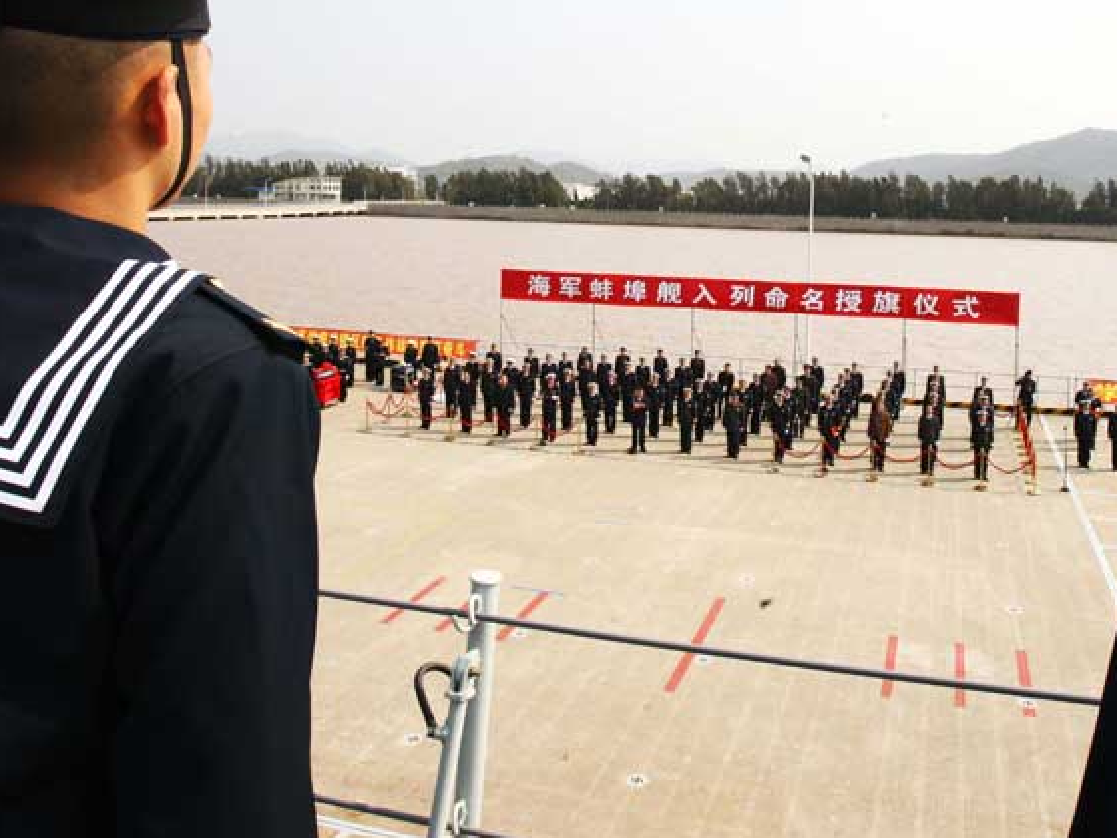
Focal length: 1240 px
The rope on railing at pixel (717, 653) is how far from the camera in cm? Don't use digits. Two hundred eleven centimetres.
